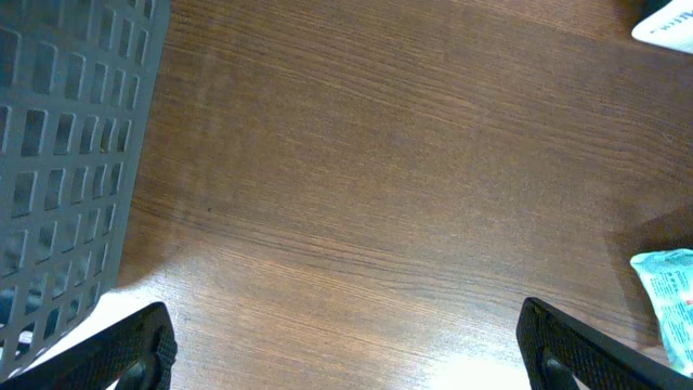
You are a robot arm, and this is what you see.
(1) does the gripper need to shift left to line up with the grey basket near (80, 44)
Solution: Yes
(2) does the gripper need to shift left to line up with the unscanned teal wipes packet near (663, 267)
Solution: No
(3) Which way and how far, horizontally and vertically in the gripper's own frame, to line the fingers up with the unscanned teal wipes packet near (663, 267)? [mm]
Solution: 290 mm to the right, 127 mm down
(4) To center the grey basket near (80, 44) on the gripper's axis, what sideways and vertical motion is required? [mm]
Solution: 169 mm to the left, 61 mm up
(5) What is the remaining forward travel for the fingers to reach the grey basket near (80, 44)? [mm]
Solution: 169 mm
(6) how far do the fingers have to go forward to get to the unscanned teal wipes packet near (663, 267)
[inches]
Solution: 7 in
